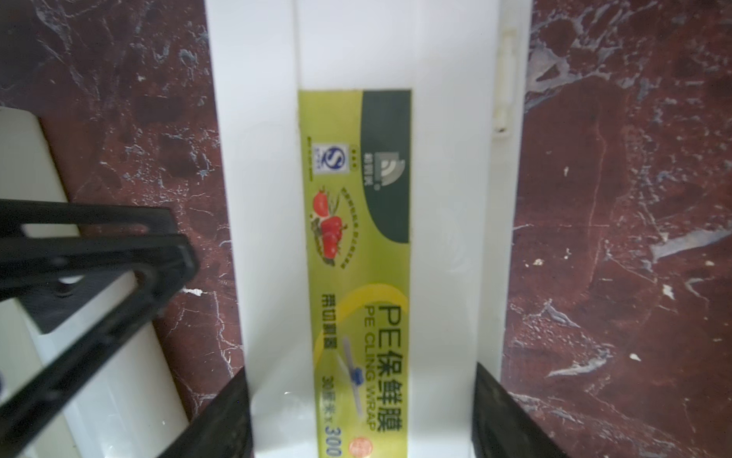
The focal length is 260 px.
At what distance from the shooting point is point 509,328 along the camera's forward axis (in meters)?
0.171

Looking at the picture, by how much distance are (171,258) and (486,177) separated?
10.7 centimetres

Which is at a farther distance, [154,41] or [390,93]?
[154,41]

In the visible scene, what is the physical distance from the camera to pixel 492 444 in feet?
0.234

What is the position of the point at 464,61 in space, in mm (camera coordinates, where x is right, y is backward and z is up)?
(25, -66, 40)

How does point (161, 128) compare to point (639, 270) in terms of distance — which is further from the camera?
point (161, 128)

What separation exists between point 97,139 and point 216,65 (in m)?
0.256

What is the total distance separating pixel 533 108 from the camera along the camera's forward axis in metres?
0.146

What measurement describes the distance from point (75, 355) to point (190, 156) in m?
0.166

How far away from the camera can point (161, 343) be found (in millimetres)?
250

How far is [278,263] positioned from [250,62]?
5.0 centimetres

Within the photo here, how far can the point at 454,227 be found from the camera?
74 millimetres

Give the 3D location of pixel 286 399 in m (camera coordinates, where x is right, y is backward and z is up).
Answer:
(-0.024, -0.079, -0.048)

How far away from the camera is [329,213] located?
71 mm

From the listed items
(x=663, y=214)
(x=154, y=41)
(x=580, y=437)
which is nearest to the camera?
(x=663, y=214)

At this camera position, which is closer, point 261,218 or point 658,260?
point 261,218

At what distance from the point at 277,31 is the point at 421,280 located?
72 millimetres

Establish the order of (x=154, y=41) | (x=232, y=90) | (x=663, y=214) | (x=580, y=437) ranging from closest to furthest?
(x=232, y=90) → (x=663, y=214) → (x=580, y=437) → (x=154, y=41)

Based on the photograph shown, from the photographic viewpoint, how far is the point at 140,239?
0.277 ft

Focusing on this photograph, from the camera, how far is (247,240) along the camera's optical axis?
0.073 metres

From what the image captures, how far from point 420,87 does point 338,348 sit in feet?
0.236

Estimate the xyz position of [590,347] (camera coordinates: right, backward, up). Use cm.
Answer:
(13.7, -16.2, -6.8)

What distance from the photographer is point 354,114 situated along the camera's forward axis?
0.067m
